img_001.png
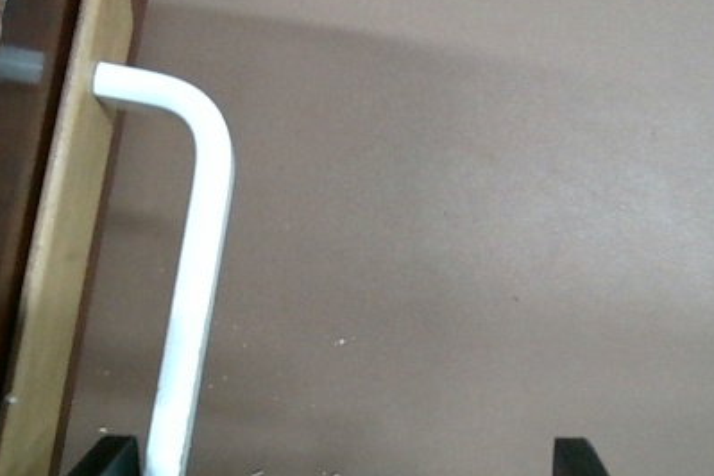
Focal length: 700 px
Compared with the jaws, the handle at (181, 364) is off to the left.
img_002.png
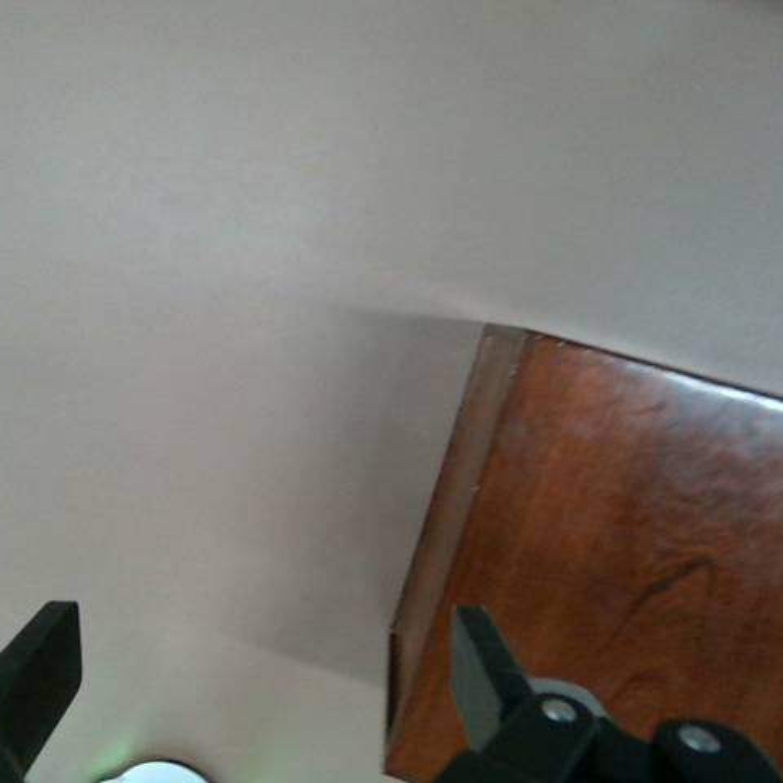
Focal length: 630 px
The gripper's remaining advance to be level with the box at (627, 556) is 0.253 metres.
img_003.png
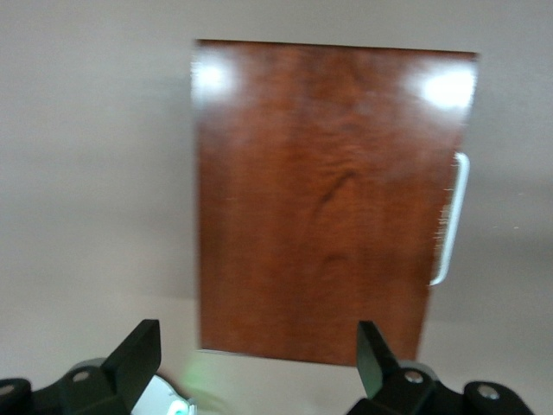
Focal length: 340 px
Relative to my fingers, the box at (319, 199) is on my right.
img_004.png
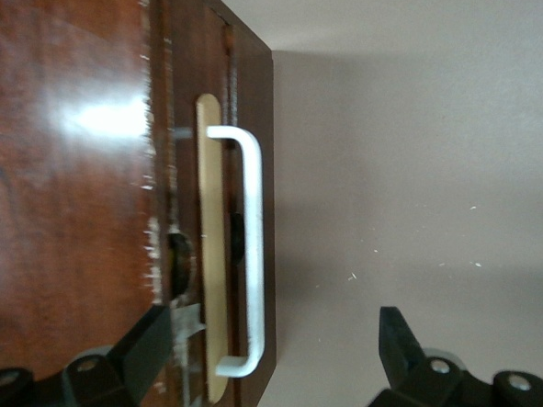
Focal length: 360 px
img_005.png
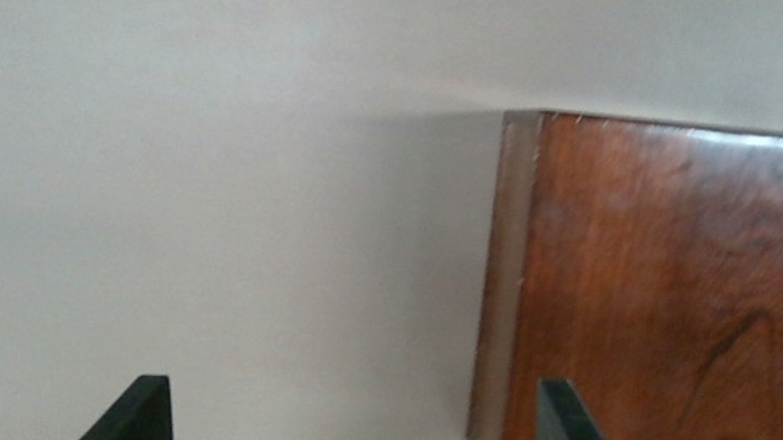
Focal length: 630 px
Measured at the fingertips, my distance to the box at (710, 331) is 0.326 metres.
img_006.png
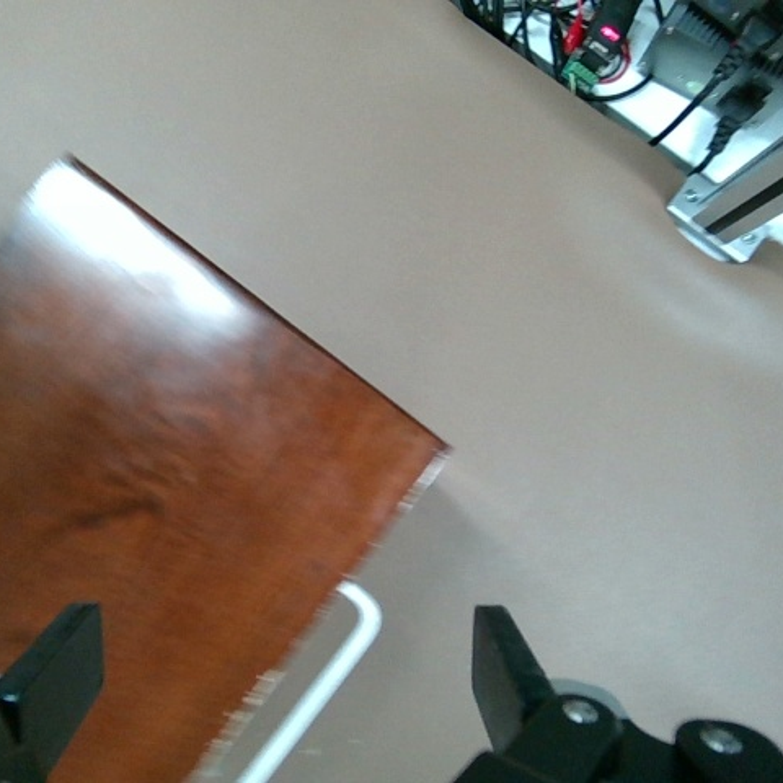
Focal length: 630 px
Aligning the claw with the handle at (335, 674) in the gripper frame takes 0.017 metres right and 0.190 metres down.
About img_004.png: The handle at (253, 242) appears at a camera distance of 0.222 metres.
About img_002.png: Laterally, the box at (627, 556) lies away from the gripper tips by 0.226 metres right.
